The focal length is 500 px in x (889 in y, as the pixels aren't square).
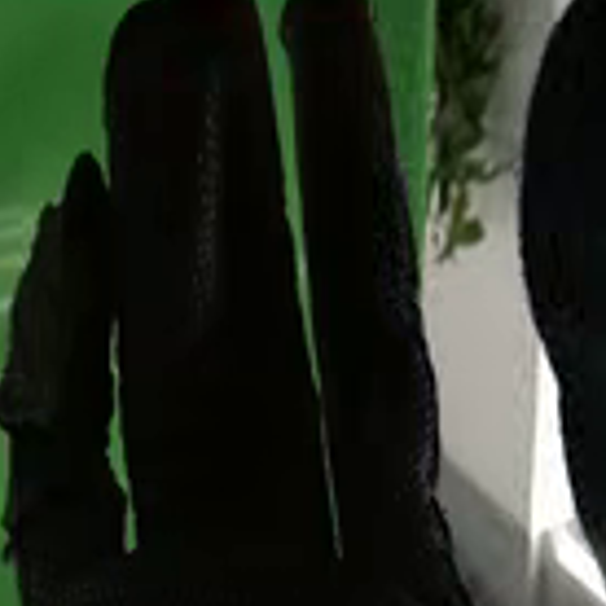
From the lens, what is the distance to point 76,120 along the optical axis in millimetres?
1178

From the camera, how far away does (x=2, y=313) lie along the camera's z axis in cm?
112.9

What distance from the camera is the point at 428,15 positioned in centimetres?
140.3

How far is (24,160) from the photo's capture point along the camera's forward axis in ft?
3.693

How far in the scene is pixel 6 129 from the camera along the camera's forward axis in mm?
1100

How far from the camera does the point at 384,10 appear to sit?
4.598 ft
